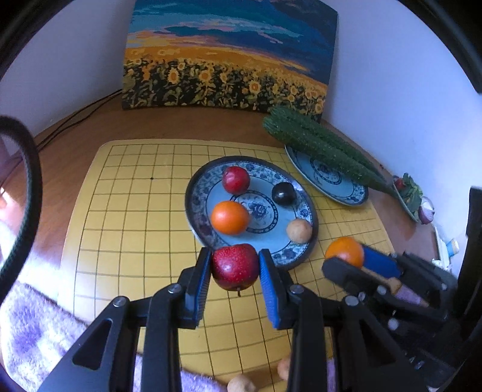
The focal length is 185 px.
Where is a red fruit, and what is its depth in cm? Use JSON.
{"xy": [236, 180], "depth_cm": 18.6}
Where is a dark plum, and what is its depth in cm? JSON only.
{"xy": [284, 193], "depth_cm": 19.6}
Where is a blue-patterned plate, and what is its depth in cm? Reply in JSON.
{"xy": [199, 193], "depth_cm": 19.0}
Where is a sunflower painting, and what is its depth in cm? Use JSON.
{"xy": [229, 57], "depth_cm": 28.4}
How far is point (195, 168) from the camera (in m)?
0.222
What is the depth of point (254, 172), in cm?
23.2
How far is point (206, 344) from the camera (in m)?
0.114
